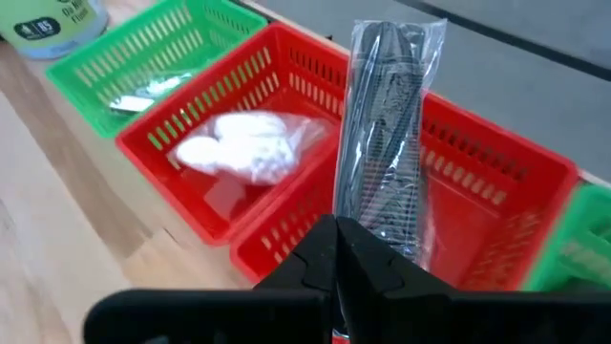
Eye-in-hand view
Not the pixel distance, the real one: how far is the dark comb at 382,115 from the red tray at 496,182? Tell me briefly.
Roughly 11.4 centimeters in a straight line.
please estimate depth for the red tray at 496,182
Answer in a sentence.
The depth is 19.1 centimeters.
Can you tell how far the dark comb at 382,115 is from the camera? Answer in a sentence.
It's about 12.4 centimeters away.
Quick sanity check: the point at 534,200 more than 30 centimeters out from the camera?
no
